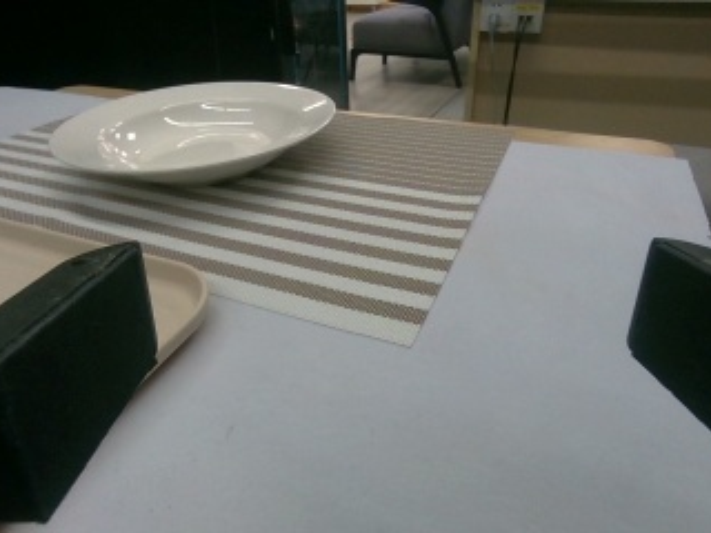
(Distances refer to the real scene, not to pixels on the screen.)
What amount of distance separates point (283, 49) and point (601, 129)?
1031 millimetres

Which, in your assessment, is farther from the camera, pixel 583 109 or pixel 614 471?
pixel 583 109

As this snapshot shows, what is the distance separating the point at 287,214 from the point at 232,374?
13.9cm

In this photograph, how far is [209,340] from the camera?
0.218 meters

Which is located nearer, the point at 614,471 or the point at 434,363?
the point at 614,471

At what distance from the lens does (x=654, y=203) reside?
0.308 metres

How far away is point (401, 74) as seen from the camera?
3.706 metres

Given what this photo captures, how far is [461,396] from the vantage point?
184 millimetres

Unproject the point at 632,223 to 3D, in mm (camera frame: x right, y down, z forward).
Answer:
(166, -26, 288)

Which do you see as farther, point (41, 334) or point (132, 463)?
point (132, 463)

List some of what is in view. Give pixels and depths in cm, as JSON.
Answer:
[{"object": "plate", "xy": [189, 125], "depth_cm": 43.5}]

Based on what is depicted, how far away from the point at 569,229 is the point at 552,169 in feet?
0.303

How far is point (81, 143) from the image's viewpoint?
357 millimetres

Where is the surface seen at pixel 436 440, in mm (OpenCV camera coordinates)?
(28, 61, 169)

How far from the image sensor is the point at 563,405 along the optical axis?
0.179 m

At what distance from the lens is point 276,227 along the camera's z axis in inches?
11.82

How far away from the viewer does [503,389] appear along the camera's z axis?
186mm

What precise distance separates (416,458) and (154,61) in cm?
144.5
